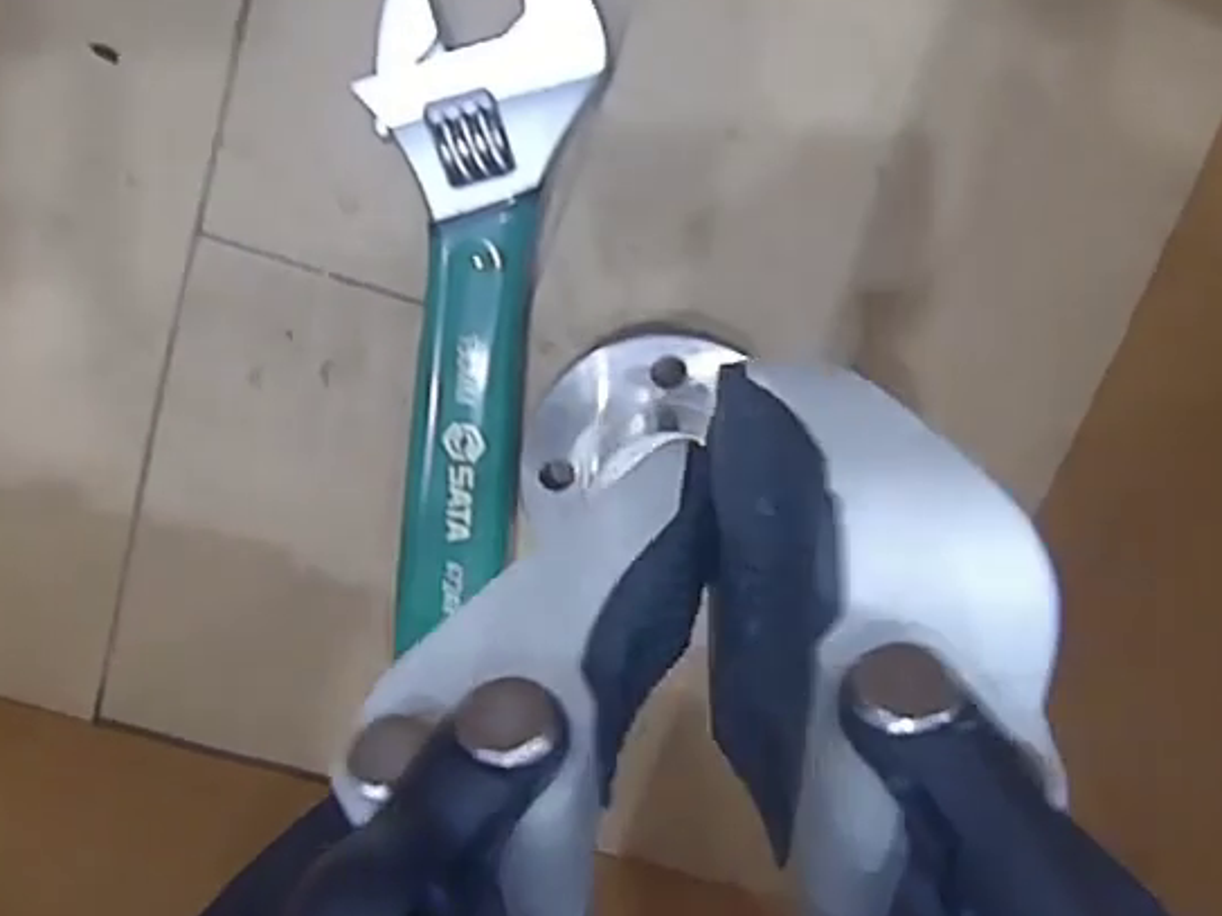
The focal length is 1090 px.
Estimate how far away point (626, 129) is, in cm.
19.8
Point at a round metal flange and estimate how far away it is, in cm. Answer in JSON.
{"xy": [644, 392], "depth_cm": 20.2}
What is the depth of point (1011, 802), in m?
0.081
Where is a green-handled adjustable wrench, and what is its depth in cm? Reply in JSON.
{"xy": [475, 120], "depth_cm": 18.5}
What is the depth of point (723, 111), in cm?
19.9
